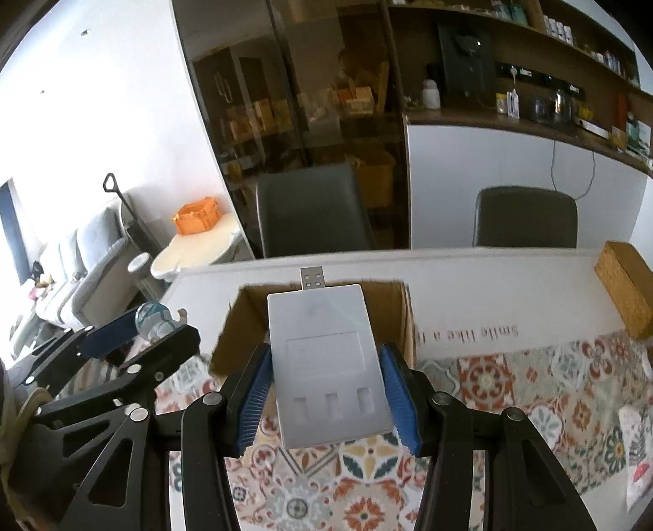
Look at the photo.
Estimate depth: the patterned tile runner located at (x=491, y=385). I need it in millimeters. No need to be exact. Approx. 310 mm
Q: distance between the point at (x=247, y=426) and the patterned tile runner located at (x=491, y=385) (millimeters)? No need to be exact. Approx. 396 mm
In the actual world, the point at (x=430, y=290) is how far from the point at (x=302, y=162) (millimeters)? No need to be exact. Approx. 857 mm
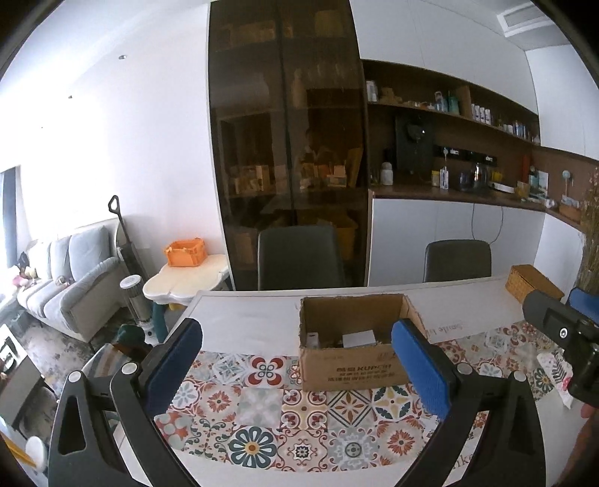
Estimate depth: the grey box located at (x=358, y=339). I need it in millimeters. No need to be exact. Approx. 488 mm
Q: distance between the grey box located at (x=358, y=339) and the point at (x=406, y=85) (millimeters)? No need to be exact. Approx. 1539 mm
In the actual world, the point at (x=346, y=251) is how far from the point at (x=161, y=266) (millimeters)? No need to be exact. Approx. 1601 mm
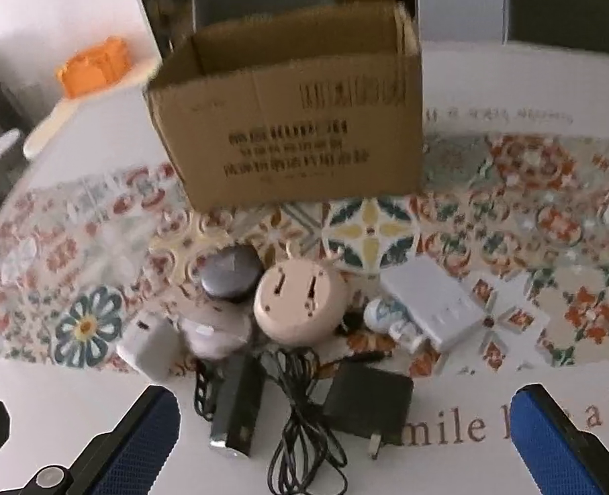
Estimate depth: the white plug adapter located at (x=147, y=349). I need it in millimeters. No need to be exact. Approx. 283 mm
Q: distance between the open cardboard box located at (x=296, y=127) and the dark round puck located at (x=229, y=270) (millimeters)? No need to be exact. Approx. 129 mm
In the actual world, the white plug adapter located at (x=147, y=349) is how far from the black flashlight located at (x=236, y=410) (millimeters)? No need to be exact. Approx. 82 mm
